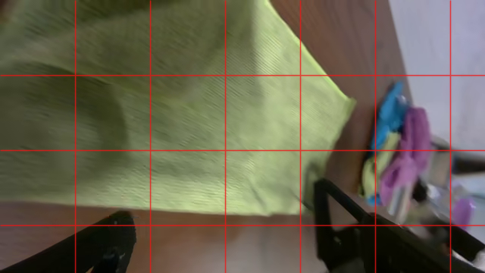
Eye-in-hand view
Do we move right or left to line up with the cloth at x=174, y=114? left
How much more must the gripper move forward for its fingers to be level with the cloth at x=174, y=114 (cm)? 7.6 cm
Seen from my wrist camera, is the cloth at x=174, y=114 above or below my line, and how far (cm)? up by 1.6 cm
